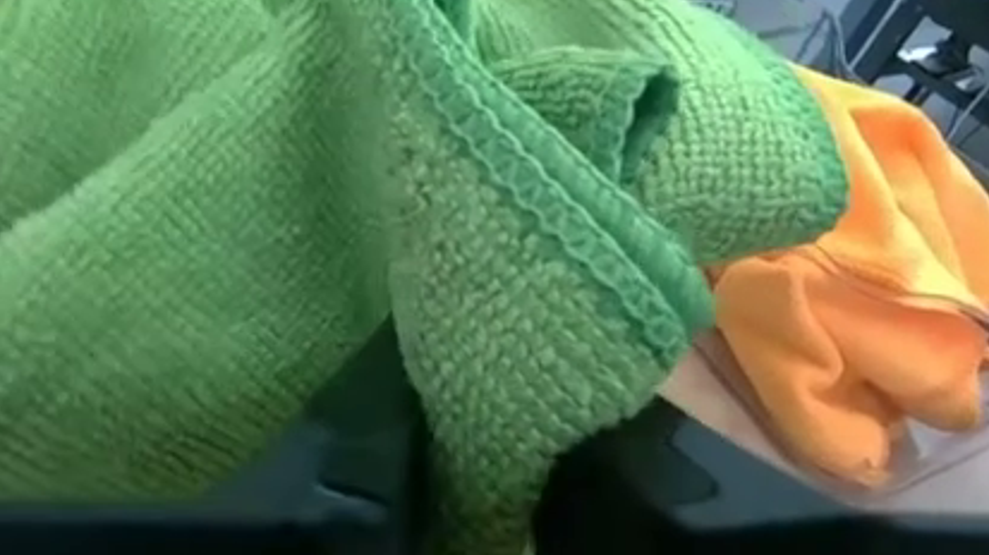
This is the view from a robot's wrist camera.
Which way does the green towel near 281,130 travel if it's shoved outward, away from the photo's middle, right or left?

Left.

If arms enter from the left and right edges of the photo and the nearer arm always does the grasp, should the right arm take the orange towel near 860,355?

Yes.

